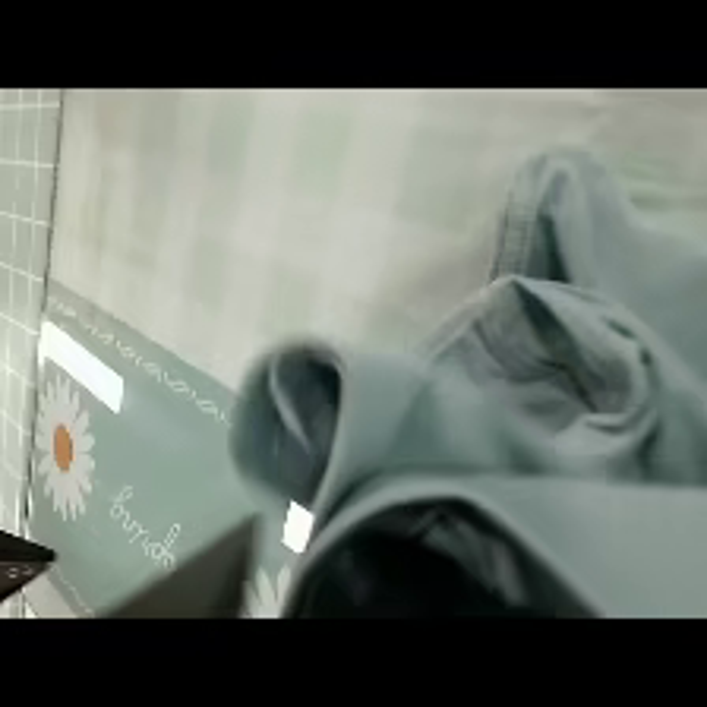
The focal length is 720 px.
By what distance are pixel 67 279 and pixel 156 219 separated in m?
0.161

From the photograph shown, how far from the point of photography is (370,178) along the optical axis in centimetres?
32.6

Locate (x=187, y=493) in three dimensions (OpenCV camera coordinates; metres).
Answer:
(-0.078, 0.066, 0.475)

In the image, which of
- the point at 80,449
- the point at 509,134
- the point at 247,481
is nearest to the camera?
the point at 509,134

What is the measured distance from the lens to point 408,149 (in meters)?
0.309

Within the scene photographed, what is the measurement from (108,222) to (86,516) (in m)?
0.247

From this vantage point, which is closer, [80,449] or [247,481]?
[247,481]

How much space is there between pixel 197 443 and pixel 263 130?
0.194 metres

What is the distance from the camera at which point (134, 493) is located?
1.764 feet

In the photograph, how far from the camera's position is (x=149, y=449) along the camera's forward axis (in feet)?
1.680

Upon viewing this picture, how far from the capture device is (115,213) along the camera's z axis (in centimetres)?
52.7

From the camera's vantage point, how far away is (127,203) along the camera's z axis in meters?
0.510

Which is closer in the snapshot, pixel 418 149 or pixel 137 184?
pixel 418 149

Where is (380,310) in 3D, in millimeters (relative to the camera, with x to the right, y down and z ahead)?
(34, -37, 330)

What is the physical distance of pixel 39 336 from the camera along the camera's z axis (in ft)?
2.189

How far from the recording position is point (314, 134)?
0.354 meters

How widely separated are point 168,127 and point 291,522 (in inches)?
10.23

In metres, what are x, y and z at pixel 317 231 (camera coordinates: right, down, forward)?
(0.005, -0.079, 0.357)

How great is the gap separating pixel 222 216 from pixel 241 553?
0.962 ft

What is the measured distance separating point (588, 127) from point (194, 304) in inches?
10.42

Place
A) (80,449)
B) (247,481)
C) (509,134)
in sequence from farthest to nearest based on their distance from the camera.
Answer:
(80,449) → (247,481) → (509,134)

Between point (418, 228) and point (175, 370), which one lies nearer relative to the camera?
point (418, 228)

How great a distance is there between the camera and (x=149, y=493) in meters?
0.517
